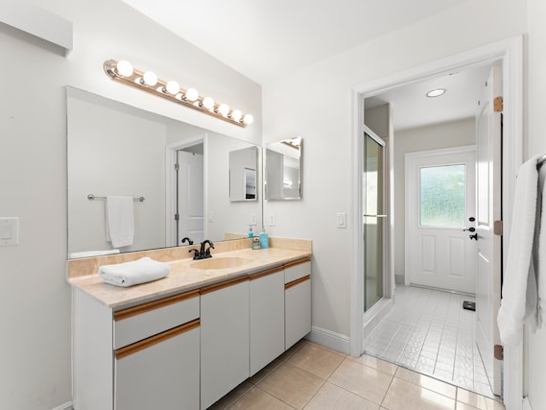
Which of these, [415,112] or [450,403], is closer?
[450,403]

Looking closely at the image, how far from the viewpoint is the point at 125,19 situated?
1590 mm

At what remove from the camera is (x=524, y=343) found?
1.52 meters

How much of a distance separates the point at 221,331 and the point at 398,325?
2.00 m

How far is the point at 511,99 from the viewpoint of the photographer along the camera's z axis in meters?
1.54

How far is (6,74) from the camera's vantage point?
117cm

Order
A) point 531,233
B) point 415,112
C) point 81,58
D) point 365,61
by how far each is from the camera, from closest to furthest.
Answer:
point 531,233 → point 81,58 → point 365,61 → point 415,112

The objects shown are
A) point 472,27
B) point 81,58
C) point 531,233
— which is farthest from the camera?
point 472,27

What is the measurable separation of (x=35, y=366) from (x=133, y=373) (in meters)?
0.62

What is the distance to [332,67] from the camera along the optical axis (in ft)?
7.24

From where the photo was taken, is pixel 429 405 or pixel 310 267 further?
pixel 310 267

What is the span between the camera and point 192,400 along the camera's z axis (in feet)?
4.25

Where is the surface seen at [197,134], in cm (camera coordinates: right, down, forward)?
(-60, -55, 204)

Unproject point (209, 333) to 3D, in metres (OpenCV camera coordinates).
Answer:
(-0.34, 0.69, 1.38)

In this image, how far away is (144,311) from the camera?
1.10 meters

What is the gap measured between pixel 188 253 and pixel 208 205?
1.38 feet

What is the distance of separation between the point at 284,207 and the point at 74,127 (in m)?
1.69

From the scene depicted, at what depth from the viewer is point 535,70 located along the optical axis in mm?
1386

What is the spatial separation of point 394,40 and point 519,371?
85.9 inches

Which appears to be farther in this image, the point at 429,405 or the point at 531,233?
the point at 429,405

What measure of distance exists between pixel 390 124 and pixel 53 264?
129 inches

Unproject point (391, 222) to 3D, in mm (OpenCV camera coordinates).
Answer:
(1396, 205, 3202)

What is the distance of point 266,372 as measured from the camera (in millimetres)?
1862
